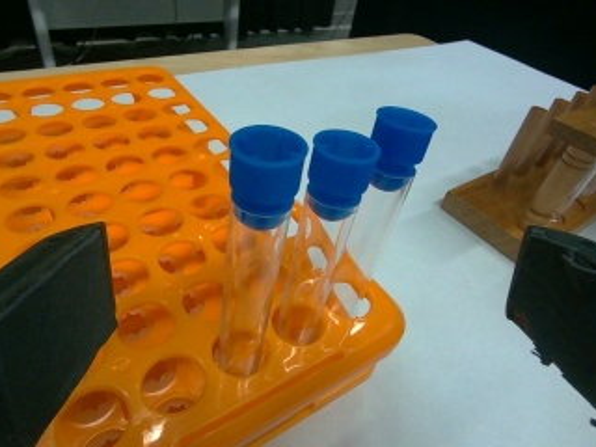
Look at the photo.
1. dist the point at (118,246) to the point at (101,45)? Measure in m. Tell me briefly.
The point at (118,246) and the point at (101,45) sit about 2.116 m from each other.
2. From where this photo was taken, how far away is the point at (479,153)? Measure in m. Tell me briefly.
The point at (479,153) sits 0.361 m from the camera.
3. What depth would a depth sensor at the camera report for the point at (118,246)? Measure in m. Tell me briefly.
In this image, the depth of the point at (118,246) is roughly 0.154 m.
